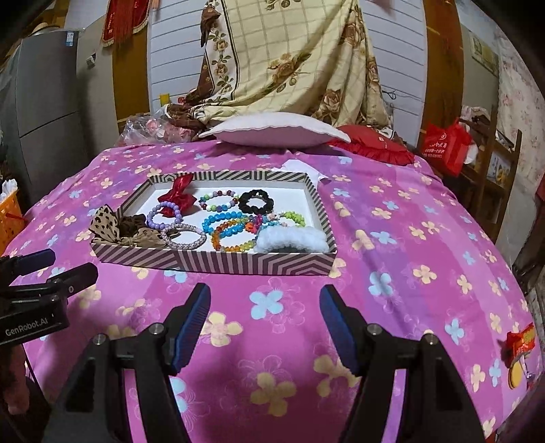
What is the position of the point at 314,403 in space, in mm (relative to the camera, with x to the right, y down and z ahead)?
(43, 141, 126)

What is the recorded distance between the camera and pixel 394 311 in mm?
187

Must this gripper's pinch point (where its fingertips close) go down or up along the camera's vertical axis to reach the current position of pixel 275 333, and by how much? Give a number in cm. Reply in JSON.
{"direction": "down", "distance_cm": 5.9}

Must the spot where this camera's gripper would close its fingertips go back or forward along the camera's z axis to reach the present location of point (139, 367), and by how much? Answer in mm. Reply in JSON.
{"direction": "back", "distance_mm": 78}

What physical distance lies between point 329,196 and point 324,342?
0.256 m

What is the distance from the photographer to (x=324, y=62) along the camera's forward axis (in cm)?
68.0

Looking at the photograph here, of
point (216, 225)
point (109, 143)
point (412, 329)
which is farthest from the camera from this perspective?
point (109, 143)

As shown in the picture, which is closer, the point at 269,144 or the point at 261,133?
the point at 261,133

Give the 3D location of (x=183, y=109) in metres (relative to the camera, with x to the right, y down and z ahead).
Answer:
(-0.419, -0.653, 0.906)

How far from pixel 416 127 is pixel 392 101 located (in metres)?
0.240

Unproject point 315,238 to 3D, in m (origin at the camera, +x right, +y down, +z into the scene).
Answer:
(0.059, 0.006, 0.226)

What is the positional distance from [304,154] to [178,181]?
0.369 m

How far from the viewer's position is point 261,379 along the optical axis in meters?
0.146

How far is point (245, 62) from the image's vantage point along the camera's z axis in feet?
2.670

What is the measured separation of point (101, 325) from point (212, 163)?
47.8 cm

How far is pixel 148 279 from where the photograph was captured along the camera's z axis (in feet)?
0.748

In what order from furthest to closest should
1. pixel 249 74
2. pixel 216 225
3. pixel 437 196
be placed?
pixel 249 74, pixel 437 196, pixel 216 225

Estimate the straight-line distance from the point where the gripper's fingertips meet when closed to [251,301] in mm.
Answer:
91

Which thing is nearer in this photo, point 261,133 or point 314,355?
point 314,355

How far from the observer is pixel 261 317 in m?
0.197

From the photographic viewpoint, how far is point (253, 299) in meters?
0.214

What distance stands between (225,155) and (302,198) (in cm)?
32.1

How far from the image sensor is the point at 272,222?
314 mm

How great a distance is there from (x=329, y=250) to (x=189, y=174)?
0.966ft

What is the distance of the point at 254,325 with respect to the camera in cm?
18.9

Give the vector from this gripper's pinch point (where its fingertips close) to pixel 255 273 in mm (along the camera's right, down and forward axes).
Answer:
(-10, 9, 106)

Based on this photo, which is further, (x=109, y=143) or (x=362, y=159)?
(x=109, y=143)
